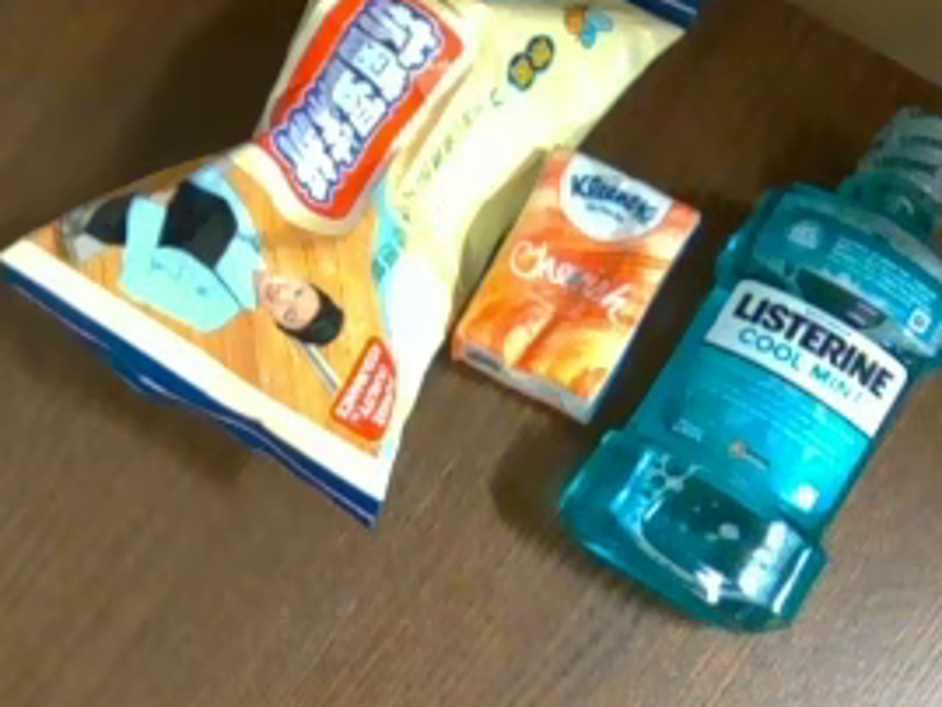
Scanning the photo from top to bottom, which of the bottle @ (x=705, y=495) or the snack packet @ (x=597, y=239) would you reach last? The bottle.
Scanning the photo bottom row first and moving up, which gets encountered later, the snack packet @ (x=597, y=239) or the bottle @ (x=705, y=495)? The snack packet.
